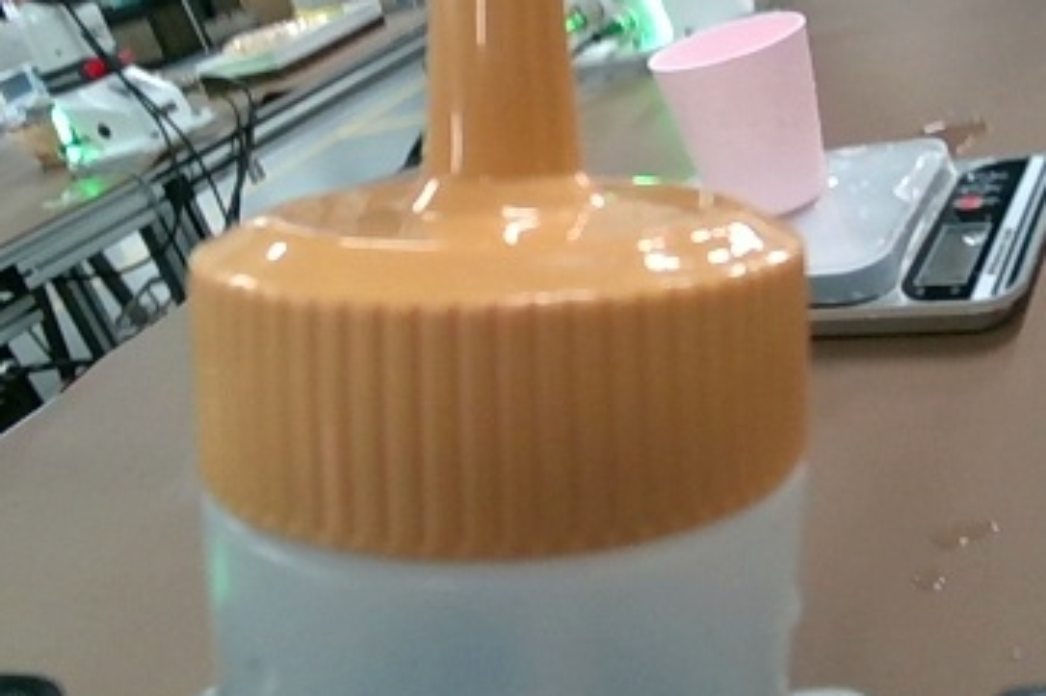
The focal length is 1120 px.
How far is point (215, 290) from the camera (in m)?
0.082
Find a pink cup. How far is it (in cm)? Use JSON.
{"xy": [738, 88], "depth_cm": 49.6}
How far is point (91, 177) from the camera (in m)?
1.550
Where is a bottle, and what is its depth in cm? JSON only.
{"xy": [501, 379], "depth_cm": 7.5}
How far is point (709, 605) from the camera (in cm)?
8.6
